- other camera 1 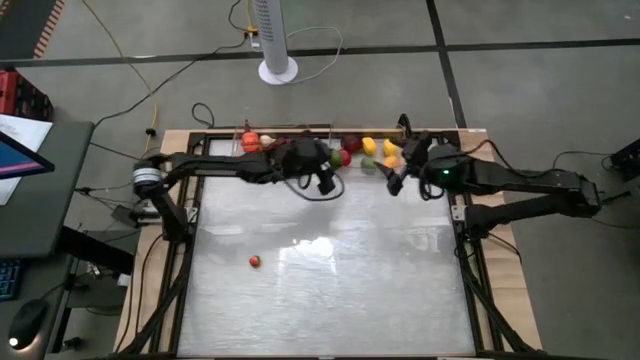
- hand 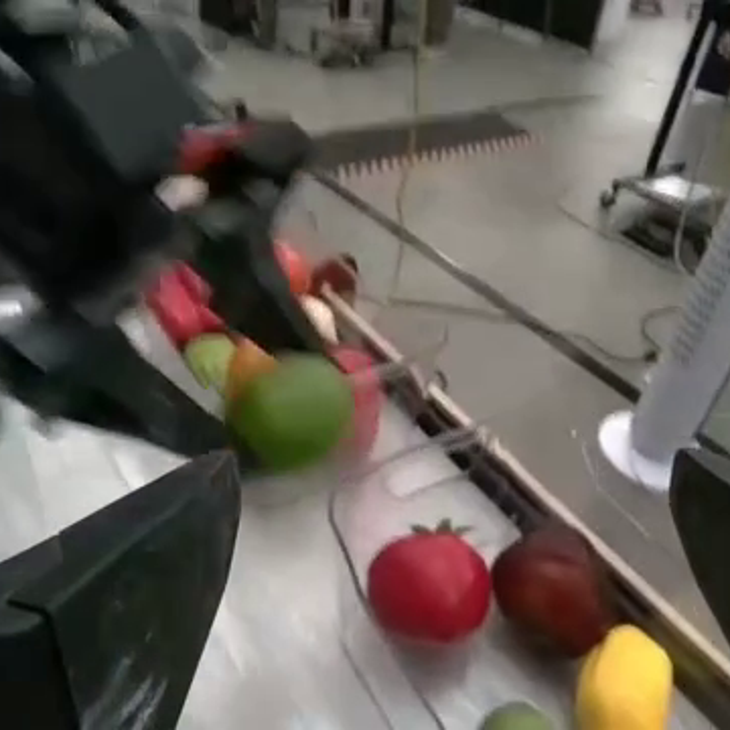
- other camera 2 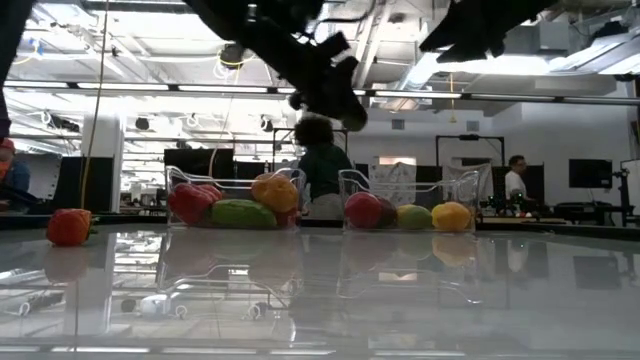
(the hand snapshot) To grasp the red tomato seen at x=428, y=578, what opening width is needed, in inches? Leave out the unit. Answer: 2.7
